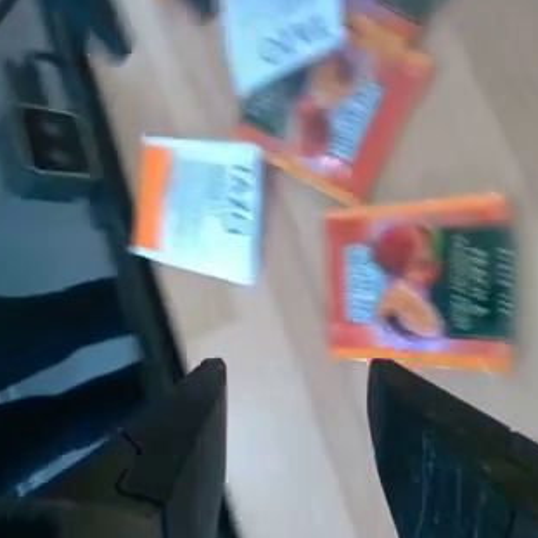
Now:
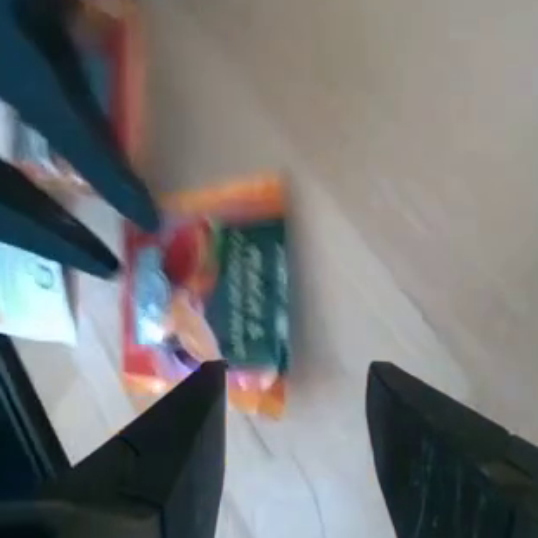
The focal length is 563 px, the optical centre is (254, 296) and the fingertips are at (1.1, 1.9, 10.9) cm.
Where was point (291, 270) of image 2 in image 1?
[515, 269]
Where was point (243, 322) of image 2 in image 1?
[466, 304]
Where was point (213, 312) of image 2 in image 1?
[437, 296]
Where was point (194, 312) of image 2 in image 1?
[415, 296]
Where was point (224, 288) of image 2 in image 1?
[446, 277]
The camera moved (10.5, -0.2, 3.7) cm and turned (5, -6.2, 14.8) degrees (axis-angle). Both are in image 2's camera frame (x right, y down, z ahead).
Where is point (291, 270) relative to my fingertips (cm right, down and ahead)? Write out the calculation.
In image 1: (515, 269)
Lens distortion: small
Without the rotation = (515, 269) rotated by (-5, 6.2, -14.8) degrees = (580, 240)
Parallax in x = 580 - 291 = 289 px
Pixels from centre = 580 - 254 = 326 px
Depth = (focal length × move right - pixels from centre × move ahead) / parallax = (563 × 10.5 - 326 × 3.7) / 289 = (5911.5 - 1206.2) / 289 = 4705.3 / 289 = 16.3 cm
Right of the camera = (x - centre x) × depth / focal length = (291 - 254) × 16.3 / 563 = 1.1 cm
Down from the camera = (y - centre y) × depth / focal length = (270 - 296) × 16.3 / 563 = -0.8 cm
From the fingertips = (right, down, depth) - fingertips = (1.1, -0.8, 16.3) - (1.1, 1.9, 10.9) = (0.0, -2.7, 5.4) cm
Would closing now pinch that exact spot? no
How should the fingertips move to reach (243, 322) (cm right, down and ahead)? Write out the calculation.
In image 1: (466, 304)
Lens distortion: small
Without the rotation = (466, 304) rotated by (-5, 6.2, -14.8) degrees = (540, 289)
Parallax in x = 540 - 243 = 297 px
Pixels from centre = 540 - 254 = 286 px
Depth = (focal length × move right - pixels from centre × move ahead) / parallax = (563 × 10.5 - 286 × 3.7) / 297 = (5911.5 - 1058.2) / 297 = 4853.3 / 297 = 16.3 cm
Right of the camera = (x - centre x) × depth / focal length = (243 - 254) × 16.3 / 563 = -0.3 cm
Down from the camera = (y - centre y) × depth / focal length = (322 - 296) × 16.3 / 563 = 0.8 cm
From the fingertips = (right, down, depth) - fingertips = (-0.3, 0.8, 16.3) - (1.1, 1.9, 10.9) = (-1.4, -1.1, 5.4) cm
Would closing now pinch that exact spot? no
